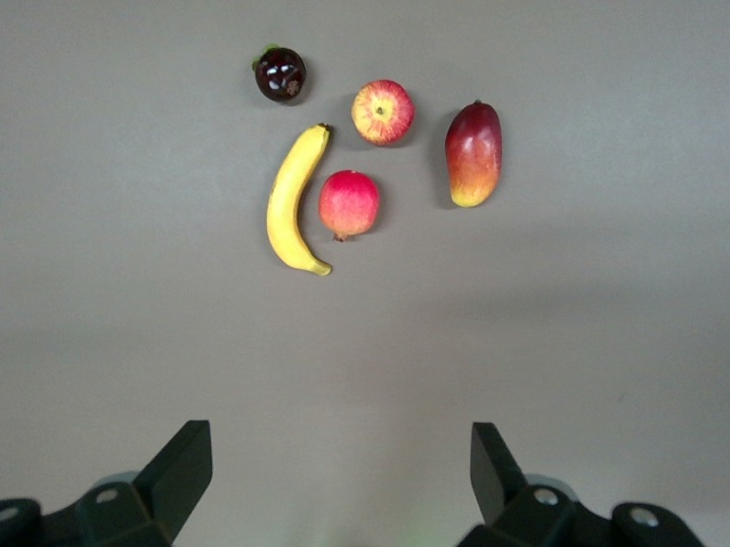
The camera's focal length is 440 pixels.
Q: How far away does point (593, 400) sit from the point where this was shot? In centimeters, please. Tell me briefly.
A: The z-distance from the camera to point (593, 400) is 62.7 centimeters.
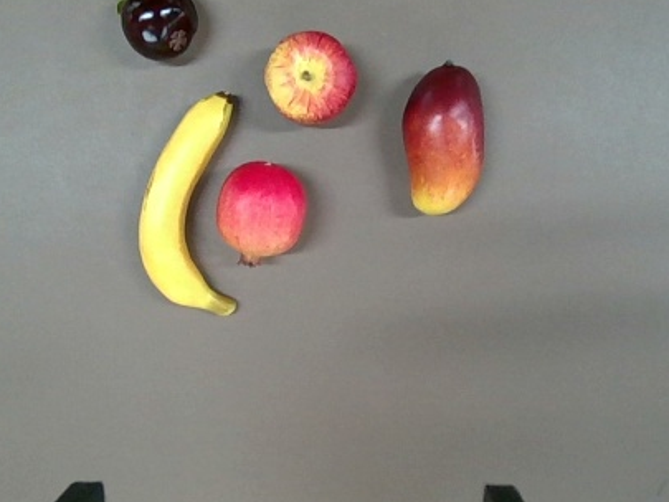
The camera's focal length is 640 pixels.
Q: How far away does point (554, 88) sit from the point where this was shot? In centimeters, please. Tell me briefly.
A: The z-distance from the camera to point (554, 88) is 56.7 centimeters.
